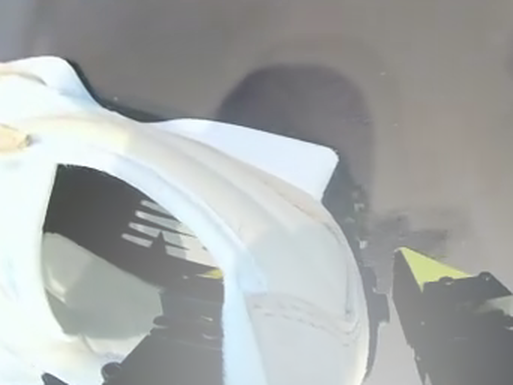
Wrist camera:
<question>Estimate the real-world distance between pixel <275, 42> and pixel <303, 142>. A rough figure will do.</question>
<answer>2 inches</answer>
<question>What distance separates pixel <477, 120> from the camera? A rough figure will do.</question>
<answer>5 inches</answer>
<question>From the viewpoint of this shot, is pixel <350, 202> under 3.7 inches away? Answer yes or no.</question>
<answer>No</answer>
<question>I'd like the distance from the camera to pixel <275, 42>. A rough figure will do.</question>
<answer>5 inches</answer>
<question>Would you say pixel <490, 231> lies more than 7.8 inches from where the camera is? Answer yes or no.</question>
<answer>No</answer>
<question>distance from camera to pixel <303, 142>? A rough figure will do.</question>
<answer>5 inches</answer>
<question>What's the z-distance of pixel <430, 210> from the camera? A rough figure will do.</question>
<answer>5 inches</answer>
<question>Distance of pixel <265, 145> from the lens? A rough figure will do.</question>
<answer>5 inches</answer>
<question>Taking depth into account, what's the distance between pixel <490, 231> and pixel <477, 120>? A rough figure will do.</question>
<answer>2 inches</answer>
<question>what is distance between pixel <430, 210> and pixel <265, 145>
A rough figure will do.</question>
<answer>3 inches</answer>
